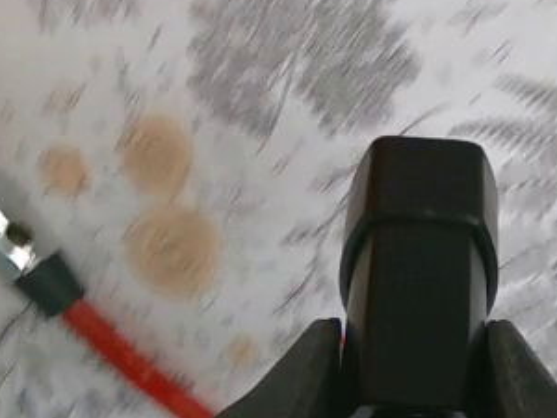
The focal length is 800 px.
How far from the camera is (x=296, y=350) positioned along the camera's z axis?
127 millimetres

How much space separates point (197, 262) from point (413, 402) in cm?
23.8

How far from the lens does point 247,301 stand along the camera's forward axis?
0.35 metres

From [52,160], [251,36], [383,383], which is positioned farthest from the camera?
[52,160]

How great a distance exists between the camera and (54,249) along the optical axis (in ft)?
1.17

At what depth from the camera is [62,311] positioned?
34.6 cm

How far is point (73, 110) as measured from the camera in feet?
1.12

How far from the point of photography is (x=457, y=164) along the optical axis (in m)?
0.13

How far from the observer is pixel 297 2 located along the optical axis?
1.031 feet

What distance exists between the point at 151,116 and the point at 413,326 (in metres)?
0.23

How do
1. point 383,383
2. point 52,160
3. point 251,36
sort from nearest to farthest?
point 383,383 < point 251,36 < point 52,160

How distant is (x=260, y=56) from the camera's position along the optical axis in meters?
0.32

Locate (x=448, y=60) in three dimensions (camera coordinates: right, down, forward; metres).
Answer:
(0.067, -0.058, 0.308)

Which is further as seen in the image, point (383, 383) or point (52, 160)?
point (52, 160)

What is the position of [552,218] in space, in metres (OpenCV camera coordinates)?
(0.112, 0.004, 0.314)

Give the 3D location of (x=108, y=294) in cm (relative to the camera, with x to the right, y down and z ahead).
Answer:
(-7.0, 3.7, 35.6)

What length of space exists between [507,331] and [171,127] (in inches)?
8.89

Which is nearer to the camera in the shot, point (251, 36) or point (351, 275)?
point (351, 275)

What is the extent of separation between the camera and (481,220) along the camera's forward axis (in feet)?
0.42

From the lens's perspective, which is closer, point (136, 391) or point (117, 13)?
point (117, 13)

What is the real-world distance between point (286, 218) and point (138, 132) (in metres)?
0.07

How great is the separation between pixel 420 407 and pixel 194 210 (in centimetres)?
23.5
